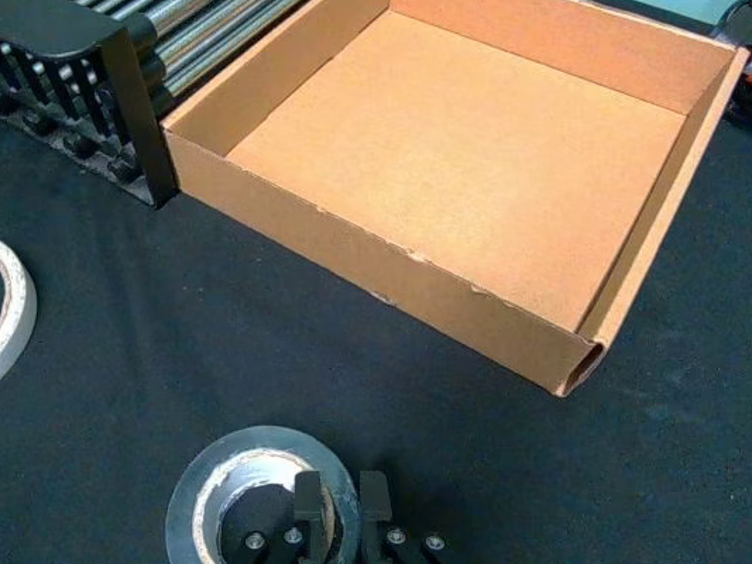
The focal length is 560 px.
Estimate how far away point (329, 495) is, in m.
0.180
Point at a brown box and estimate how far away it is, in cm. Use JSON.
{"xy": [476, 143], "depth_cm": 28.8}
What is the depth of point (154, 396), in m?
0.216
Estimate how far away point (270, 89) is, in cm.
29.1
